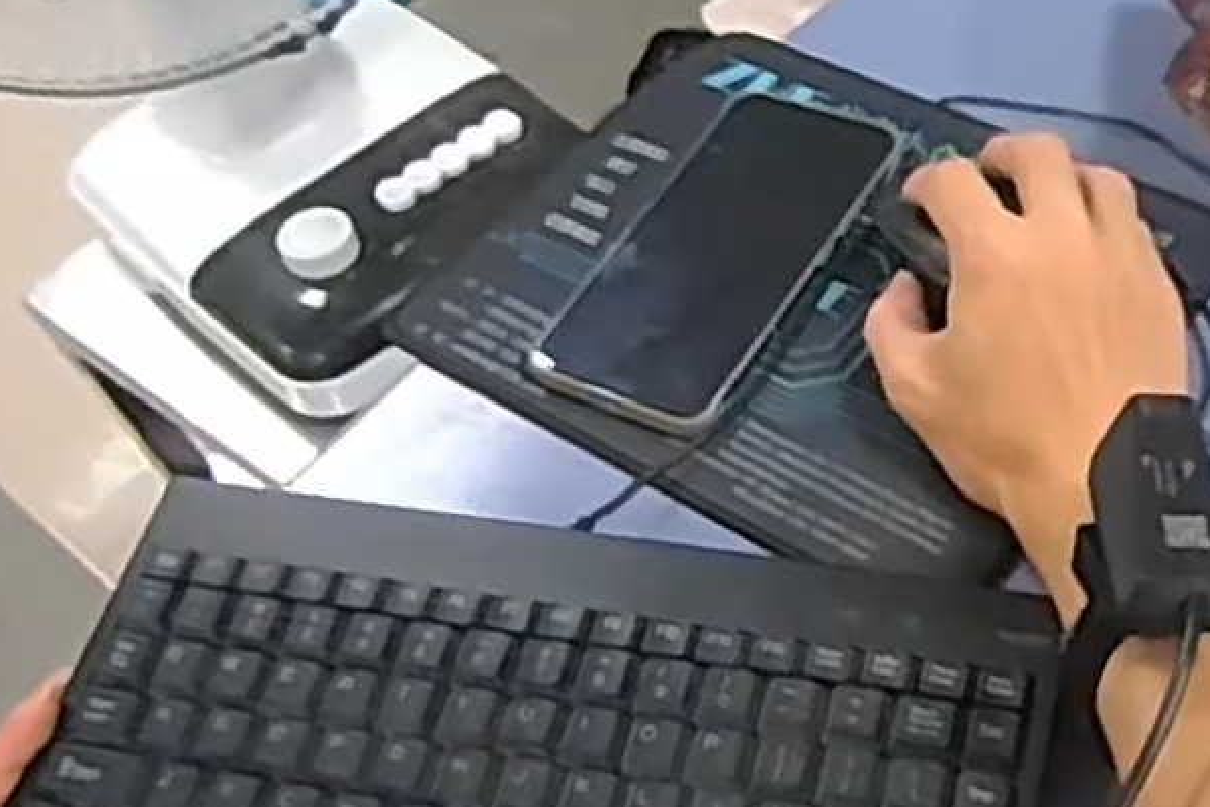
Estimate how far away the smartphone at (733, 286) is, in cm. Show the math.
Edges: (819, 108), (607, 413)
Actual size across the view ≈ 13.8 cm
Size in the image = √((819 − 607)² + (413 − 108)²) = 371 px
Focal length ≈ 1490 px
Depth = focal length × actual size / size in the image = 1490 × 13.8 / 371 = 55.4 cm
